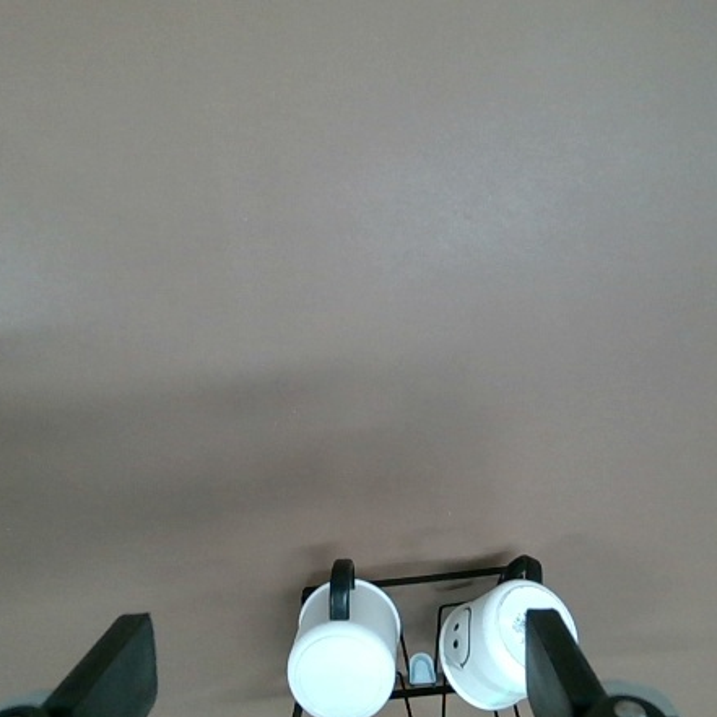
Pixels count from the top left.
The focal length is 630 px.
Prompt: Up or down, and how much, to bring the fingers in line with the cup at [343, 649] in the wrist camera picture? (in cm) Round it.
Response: 18 cm down

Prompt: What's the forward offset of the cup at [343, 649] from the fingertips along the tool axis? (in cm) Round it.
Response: roughly 31 cm

